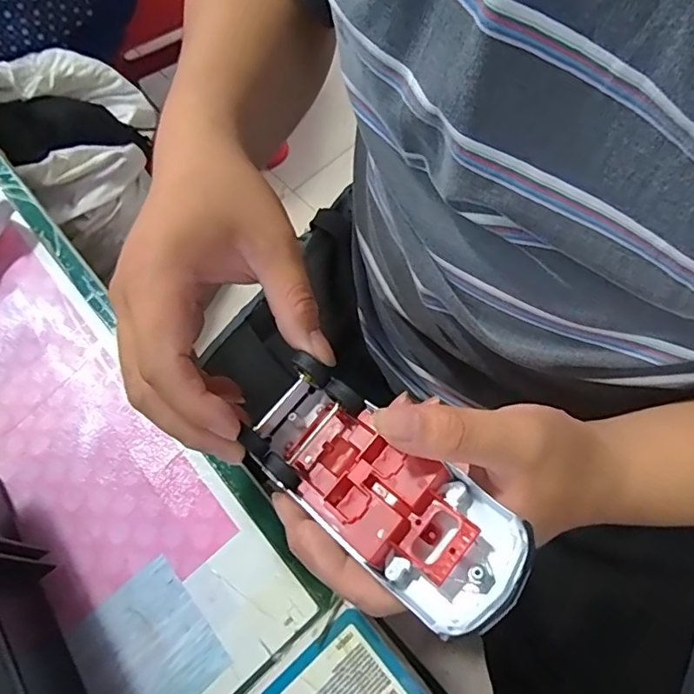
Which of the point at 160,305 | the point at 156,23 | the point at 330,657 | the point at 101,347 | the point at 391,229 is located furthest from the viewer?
the point at 156,23

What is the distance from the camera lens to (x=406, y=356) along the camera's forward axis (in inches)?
15.05

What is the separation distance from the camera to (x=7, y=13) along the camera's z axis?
0.839m

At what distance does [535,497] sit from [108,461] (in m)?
0.245

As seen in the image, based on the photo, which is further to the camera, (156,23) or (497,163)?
(156,23)

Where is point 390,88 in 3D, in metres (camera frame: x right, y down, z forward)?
(0.020, -0.123, 0.253)

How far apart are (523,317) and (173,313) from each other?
7.07 inches

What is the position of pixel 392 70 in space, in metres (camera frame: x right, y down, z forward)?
(0.021, -0.128, 0.245)

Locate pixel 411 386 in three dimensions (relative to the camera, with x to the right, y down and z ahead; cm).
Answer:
(4.7, 2.9, 38.8)

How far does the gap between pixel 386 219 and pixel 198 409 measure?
0.171 metres

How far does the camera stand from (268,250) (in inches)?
9.46

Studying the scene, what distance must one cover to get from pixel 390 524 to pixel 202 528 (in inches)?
5.57

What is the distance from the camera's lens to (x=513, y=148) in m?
0.226

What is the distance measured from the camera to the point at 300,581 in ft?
0.940

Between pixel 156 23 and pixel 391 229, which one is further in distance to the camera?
pixel 156 23

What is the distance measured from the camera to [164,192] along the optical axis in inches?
9.47

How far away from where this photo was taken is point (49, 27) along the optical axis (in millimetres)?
879

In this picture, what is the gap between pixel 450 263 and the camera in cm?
29.2

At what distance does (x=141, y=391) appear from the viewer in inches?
8.63

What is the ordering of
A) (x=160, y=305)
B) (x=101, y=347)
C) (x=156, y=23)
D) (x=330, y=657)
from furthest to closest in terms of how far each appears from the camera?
(x=156, y=23) > (x=101, y=347) > (x=330, y=657) > (x=160, y=305)

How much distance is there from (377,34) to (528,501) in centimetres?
21.3

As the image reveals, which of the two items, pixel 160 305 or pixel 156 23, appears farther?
pixel 156 23

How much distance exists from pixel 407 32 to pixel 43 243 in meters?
0.305
